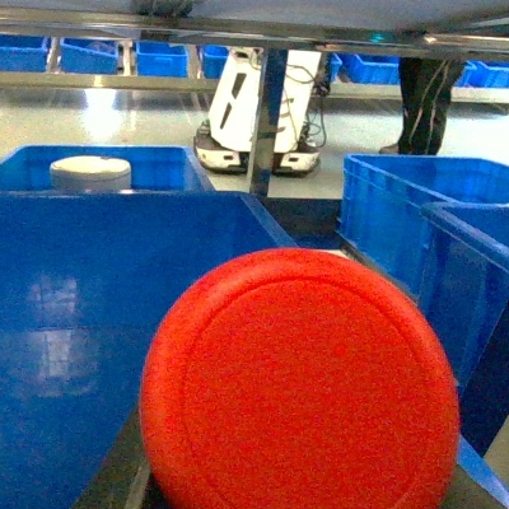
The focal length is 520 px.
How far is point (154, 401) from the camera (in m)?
0.06
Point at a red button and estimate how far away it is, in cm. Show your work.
Position in the image: (299, 402)
Opposite edges: (140, 398), (457, 398)
Apparent size = 457 − 140 = 317 px
Physical size ≈ 3.9 cm
Distance from the camera = focal length × physical size ÷ apparent size = 520 × 3.9 ÷ 317 = 6.4 cm
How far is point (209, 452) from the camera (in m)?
0.06
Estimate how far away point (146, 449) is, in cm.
6.5
